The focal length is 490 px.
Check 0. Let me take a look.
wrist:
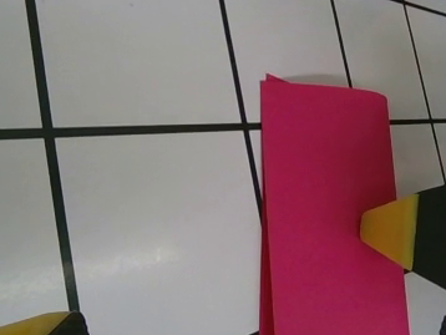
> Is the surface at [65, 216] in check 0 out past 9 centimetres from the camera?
Yep.
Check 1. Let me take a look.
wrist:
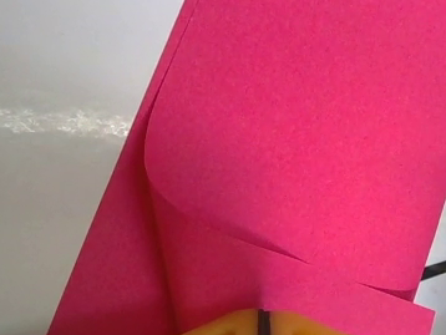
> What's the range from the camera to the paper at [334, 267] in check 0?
Approximately 25.3 centimetres.
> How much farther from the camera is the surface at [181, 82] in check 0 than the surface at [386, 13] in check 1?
11.9 centimetres.
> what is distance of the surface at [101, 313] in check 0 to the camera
Approximately 18.8 centimetres.
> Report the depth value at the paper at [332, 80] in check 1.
Approximately 10.3 centimetres.
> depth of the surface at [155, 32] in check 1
Approximately 7.6 centimetres.
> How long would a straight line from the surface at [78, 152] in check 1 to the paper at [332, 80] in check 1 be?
Approximately 5.7 centimetres.
